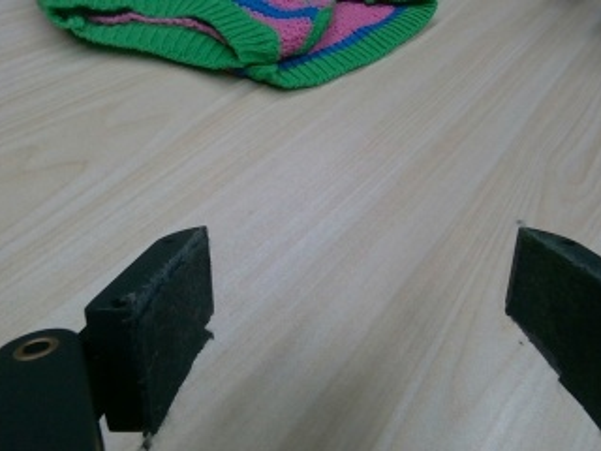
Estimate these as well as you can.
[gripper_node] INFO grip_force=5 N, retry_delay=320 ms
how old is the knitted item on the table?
I can't tell the knitted item's age from a photo.
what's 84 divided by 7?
84 divided by 7 is 12.
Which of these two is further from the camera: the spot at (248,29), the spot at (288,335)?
spot at (248,29)
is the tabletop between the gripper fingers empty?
Yes, it's clear.
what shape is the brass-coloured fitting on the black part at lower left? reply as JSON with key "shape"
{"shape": "ring"}
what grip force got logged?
The logged grip force was 5 N.
